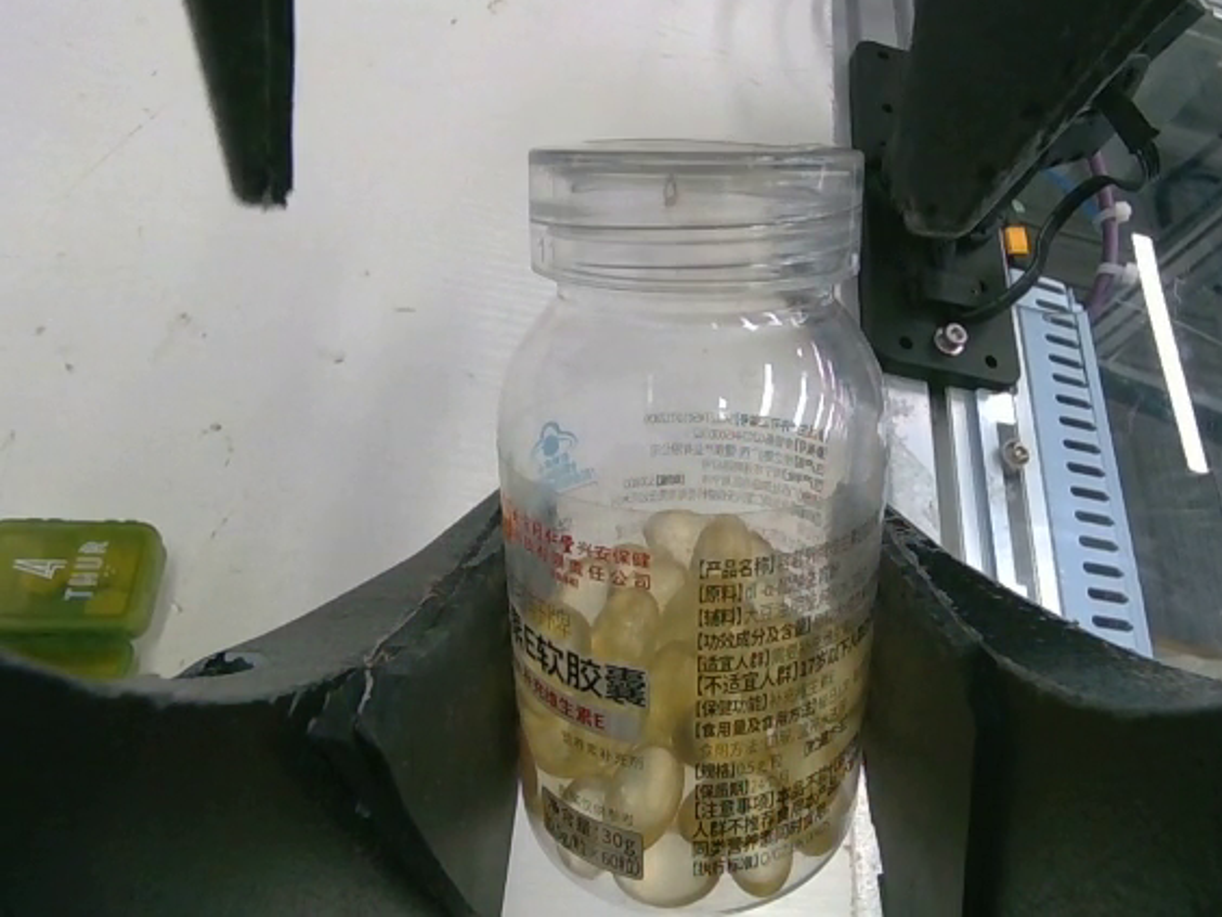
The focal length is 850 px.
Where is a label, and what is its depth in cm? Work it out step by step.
Location: (599, 842)
Endpoints: (543, 812), (642, 862)
Size in the image = sqrt((642 - 543)^2 + (862 - 812)^2) = 111 px
Actual size: about 1.5 cm
Distance = focal length * actual size / size in the image = 850 * 1.5 / 111 = 11.5 cm
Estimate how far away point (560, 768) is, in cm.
10.5
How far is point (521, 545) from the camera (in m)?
0.102
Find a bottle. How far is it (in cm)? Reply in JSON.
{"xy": [696, 438], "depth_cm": 9.1}
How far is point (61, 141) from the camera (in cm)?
29.7
